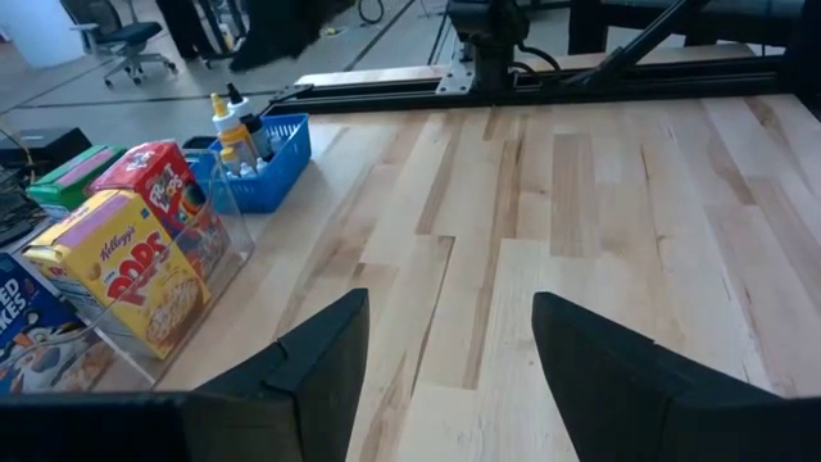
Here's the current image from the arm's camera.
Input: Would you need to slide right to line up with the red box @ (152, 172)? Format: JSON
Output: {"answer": false}
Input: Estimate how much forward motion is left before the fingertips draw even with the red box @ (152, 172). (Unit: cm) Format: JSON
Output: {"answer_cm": 25.3}
